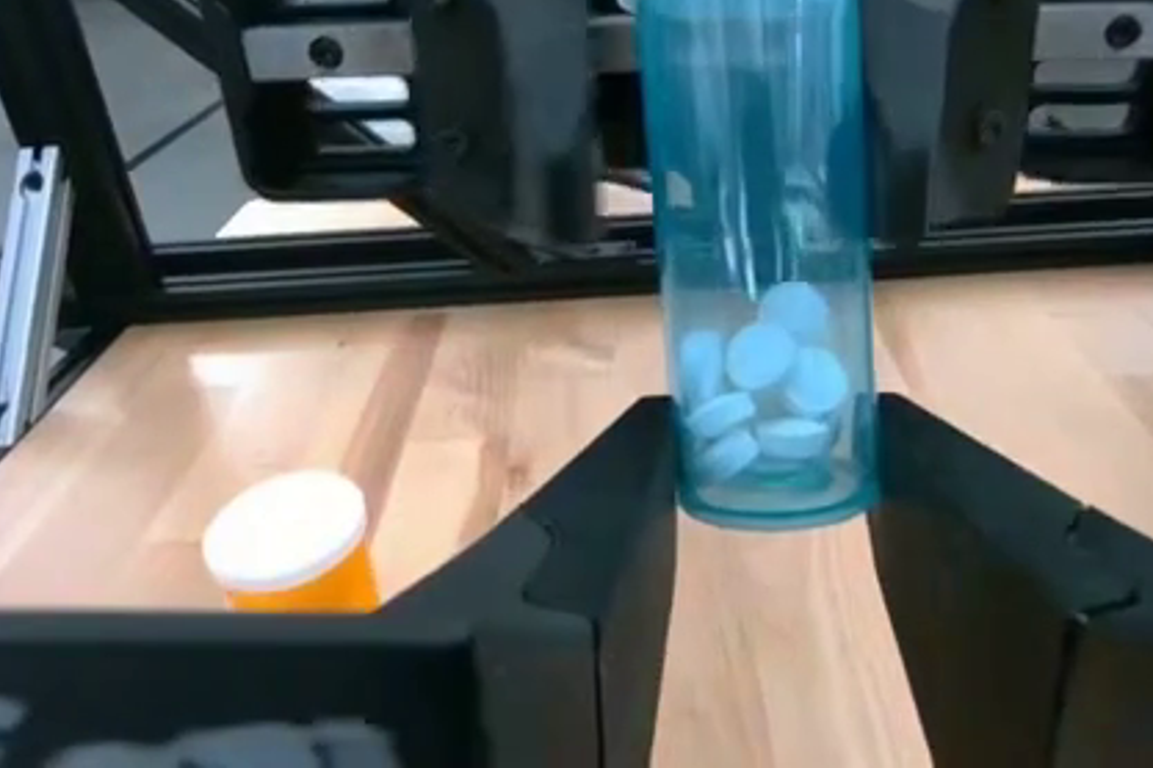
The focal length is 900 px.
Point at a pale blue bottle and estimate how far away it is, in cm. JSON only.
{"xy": [753, 214], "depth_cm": 9.0}
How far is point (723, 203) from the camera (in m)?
0.090
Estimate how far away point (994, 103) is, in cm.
14.4
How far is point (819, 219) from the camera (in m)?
0.090
